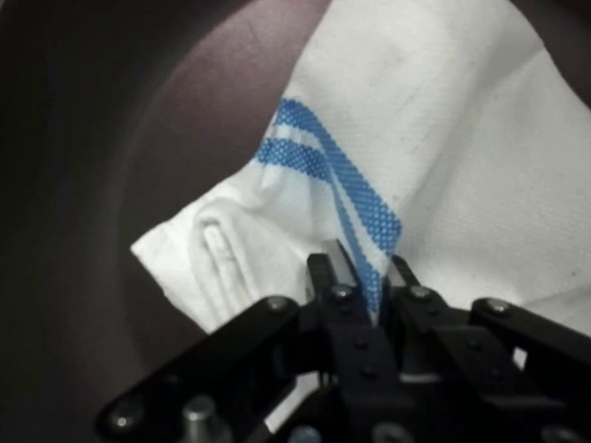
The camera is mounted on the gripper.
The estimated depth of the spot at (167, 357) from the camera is 20.5 cm.
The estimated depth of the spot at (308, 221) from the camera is 16.7 cm.
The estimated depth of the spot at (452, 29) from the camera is 14.5 cm.
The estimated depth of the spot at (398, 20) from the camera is 14.9 cm.
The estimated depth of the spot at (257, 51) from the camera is 18.8 cm.
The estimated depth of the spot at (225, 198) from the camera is 17.4 cm.
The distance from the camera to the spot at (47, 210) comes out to 18.5 cm.
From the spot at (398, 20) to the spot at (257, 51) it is 6.3 cm.
